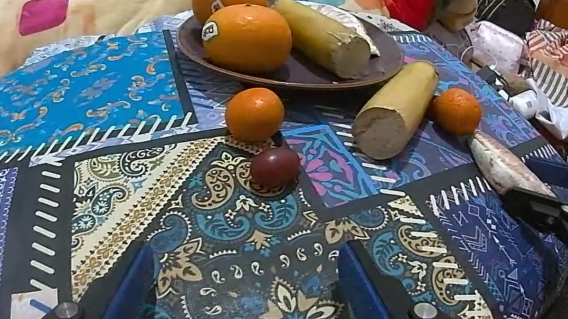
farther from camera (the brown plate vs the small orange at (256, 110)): the brown plate
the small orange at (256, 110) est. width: 33 millimetres
